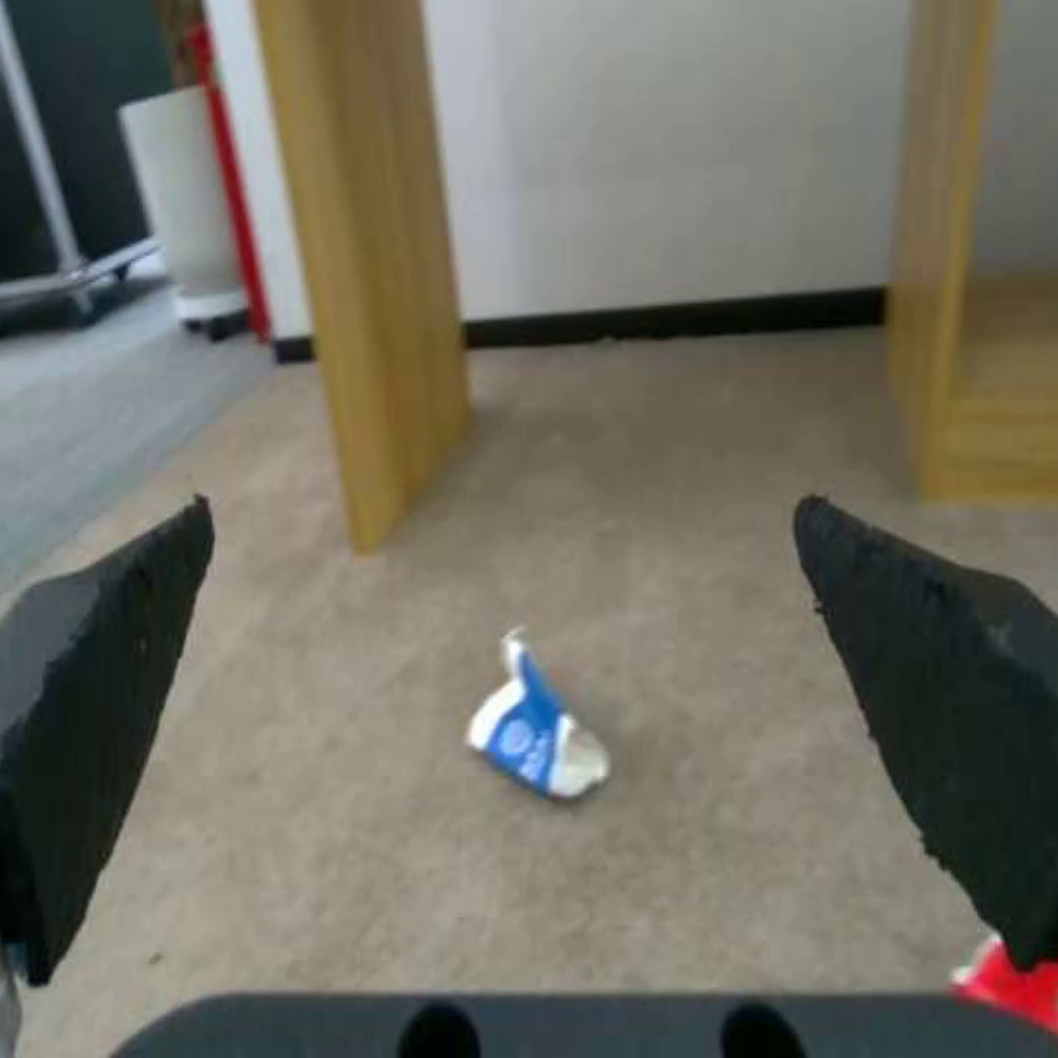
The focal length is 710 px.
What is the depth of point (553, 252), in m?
1.342
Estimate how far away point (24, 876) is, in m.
0.074
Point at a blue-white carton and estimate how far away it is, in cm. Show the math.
Position in the image: (535, 725)
Edges: (485, 757), (562, 703)
Apparent size = √((562 - 485)² + (757 - 703)²) = 94 px
True size ≈ 7.6 cm
Depth = focal length × true size / apparent size = 710 × 7.6 / 94 = 57.4 cm
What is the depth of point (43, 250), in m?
2.246
